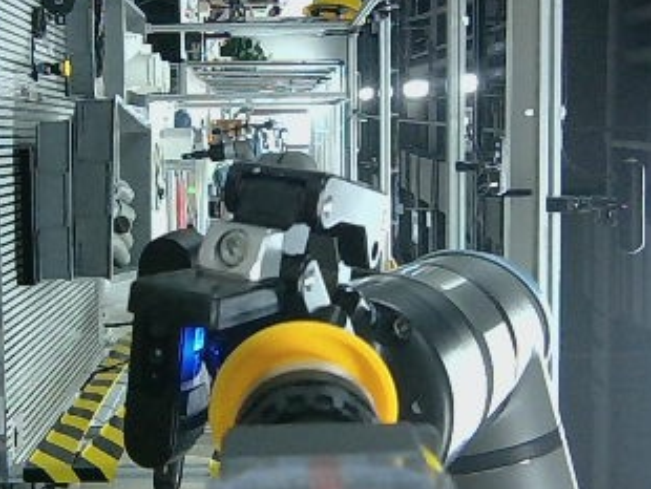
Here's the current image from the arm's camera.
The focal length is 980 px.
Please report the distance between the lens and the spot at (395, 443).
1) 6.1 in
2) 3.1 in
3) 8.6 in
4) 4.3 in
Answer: 1)
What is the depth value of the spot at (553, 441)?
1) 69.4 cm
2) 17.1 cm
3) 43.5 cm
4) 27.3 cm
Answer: 3)
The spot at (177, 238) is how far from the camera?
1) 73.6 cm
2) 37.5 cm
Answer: 2)
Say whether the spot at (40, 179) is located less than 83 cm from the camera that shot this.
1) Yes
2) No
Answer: 2)
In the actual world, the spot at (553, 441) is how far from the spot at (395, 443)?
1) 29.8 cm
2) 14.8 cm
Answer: 1)
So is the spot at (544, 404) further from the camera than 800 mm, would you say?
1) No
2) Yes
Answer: 1)
